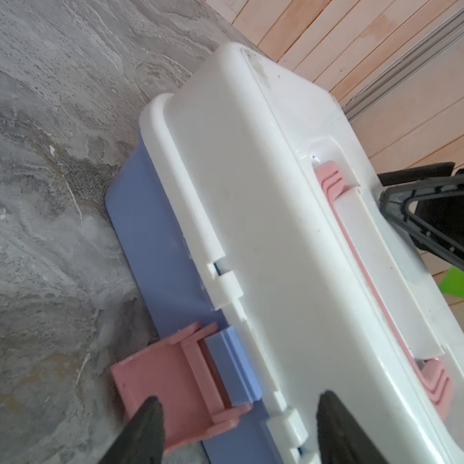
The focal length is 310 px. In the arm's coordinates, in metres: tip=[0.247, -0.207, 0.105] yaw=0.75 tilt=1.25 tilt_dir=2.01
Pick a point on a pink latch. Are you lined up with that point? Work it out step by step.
Pink latch: pixel (152, 375)
Going straight down, the gripper lands at: (105, 444)
Error right in the image ≈ 0.001 m
Error up in the image ≈ 0.023 m
Image right, in the arm's axes = (cos(yaw), sin(yaw)) = (cos(0.75), sin(0.75)) = (0.732, 0.682)
Image up, in the arm's axes = (-sin(yaw), cos(yaw)) = (-0.682, 0.732)
Move = error right × image right + error up × image up = 0.001 × (0.732, 0.682) + 0.023 × (-0.682, 0.732) = (-0.015, 0.018) m
Goal = tip + move = (0.247, -0.207) + (-0.015, 0.018) = (0.232, -0.189) m
Length of the move = √((-0.015)² + 0.018²) = 0.023 m
Lined up (within 0.02 m)? 0.023 ≥ 0.02, so no
